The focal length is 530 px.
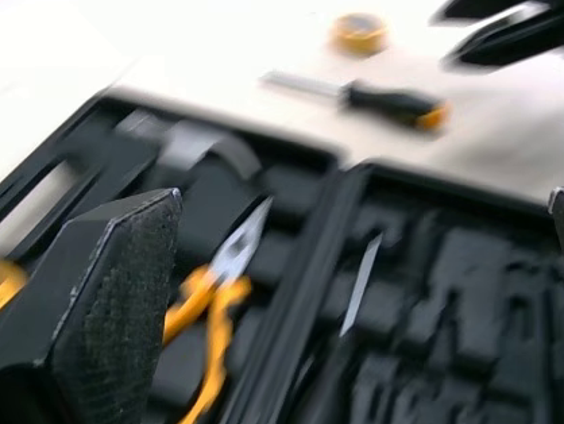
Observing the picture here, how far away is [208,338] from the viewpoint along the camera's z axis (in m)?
0.267

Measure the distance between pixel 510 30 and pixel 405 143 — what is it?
0.383 feet

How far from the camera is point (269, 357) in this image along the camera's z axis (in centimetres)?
25.9

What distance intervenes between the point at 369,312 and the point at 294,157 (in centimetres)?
14.3

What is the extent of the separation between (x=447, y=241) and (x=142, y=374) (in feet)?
0.916

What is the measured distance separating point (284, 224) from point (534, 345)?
16.2cm

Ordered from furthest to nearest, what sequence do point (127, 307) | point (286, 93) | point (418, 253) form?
1. point (286, 93)
2. point (418, 253)
3. point (127, 307)

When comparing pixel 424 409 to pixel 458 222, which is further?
pixel 458 222

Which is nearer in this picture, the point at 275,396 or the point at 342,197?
the point at 275,396

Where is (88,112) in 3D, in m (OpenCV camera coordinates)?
(-0.139, -0.071, 0.404)

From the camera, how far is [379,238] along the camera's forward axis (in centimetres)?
32.6

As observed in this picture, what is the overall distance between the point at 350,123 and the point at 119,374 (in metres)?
0.395

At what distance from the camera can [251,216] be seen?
0.333 m

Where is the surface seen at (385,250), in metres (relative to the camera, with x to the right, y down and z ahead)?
(0.062, 0.023, 0.318)

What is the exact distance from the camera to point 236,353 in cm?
26.1

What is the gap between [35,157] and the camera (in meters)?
0.363

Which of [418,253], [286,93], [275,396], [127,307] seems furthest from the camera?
[286,93]

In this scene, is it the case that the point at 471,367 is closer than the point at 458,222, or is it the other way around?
the point at 471,367

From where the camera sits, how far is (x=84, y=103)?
44.3 cm

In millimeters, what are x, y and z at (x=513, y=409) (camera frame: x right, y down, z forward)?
(115, 98, 247)

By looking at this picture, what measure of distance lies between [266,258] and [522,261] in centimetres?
16.0

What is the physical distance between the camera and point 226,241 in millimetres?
316

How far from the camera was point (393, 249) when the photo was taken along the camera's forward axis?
0.318 meters
